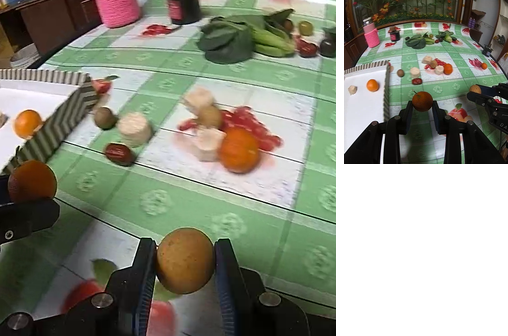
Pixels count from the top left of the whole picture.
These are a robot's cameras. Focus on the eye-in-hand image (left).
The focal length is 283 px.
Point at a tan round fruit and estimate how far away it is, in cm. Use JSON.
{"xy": [185, 260], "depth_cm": 10.3}
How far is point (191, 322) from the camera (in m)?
0.151
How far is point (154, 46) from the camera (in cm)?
39.2
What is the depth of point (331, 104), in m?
0.256
